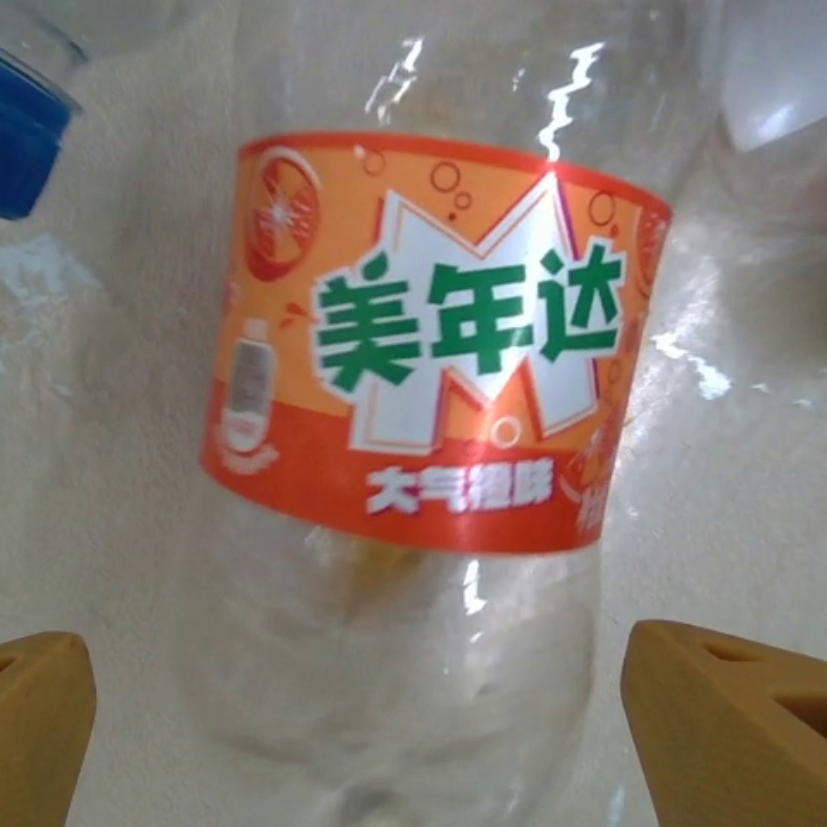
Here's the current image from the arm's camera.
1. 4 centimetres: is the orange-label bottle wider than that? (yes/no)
yes
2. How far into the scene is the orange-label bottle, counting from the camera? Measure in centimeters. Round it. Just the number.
7
